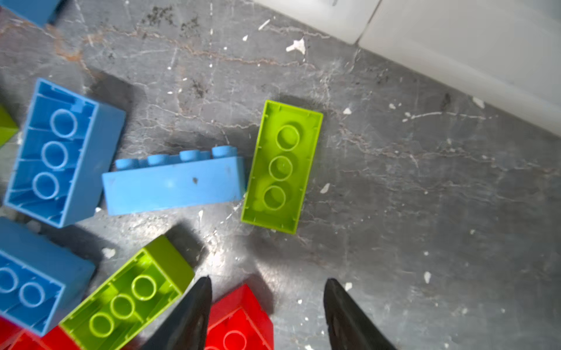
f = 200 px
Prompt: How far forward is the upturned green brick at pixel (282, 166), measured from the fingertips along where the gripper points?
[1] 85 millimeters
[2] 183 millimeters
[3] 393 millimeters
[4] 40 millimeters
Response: [4] 40 millimeters

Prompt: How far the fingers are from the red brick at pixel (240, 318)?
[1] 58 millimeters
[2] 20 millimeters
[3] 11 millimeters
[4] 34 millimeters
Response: [4] 34 millimeters

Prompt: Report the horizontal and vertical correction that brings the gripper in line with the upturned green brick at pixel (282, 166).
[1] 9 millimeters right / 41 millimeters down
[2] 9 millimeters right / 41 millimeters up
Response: [2] 9 millimeters right / 41 millimeters up

